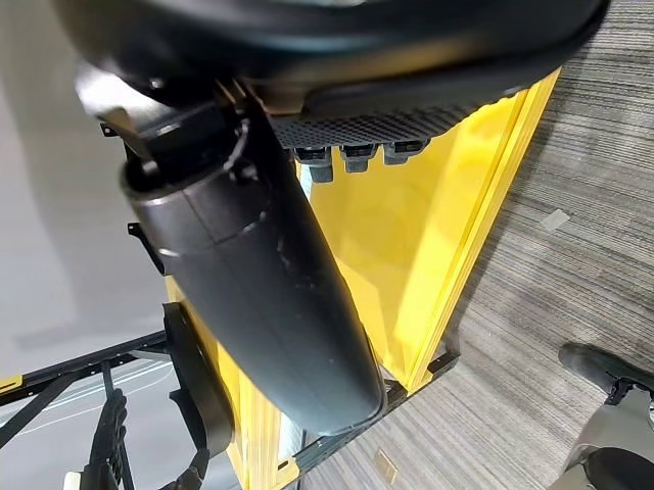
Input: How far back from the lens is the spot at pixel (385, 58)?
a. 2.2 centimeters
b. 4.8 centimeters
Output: b.
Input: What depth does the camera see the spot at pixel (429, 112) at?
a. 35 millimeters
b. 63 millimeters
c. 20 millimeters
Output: b.
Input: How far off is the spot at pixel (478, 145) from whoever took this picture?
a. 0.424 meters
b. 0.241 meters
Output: a.
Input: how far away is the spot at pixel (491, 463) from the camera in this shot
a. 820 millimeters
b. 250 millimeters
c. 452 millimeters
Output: a.
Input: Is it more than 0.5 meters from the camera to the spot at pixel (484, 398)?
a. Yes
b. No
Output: a.
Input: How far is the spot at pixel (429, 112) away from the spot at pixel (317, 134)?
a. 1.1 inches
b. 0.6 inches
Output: a.
